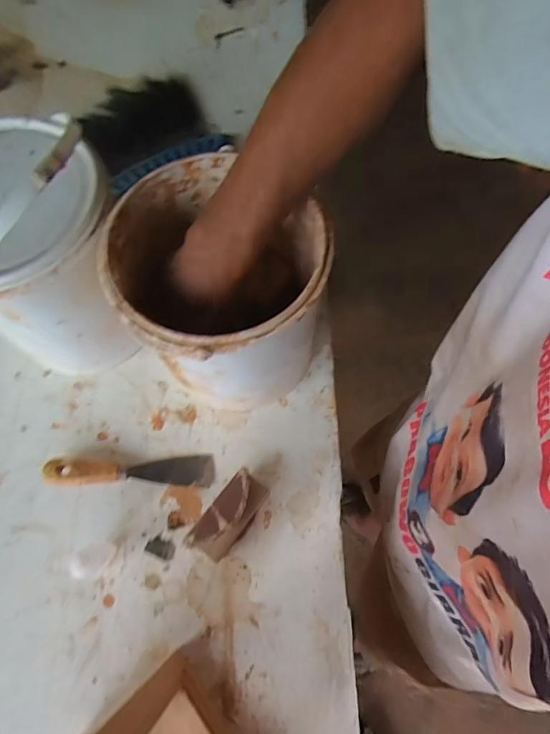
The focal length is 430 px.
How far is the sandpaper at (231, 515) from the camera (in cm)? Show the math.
Opposite edges: (258, 481), (201, 552)
Actual size across the view ≈ 9.0 cm
Size in the image = √((258 − 201)² + (552 − 481)²) = 91 px
Distance = focal length × actual size / size in the image = 430 × 9.0 / 91 = 42.5 cm
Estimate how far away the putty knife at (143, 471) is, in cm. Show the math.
Opposite edges: (41, 471), (214, 471)
Actual size across the view ≈ 18.2 cm
Size in the image = 214 − 41 = 173 px
Distance = focal length × actual size / size in the image = 430 × 18.2 / 173 = 45.2 cm
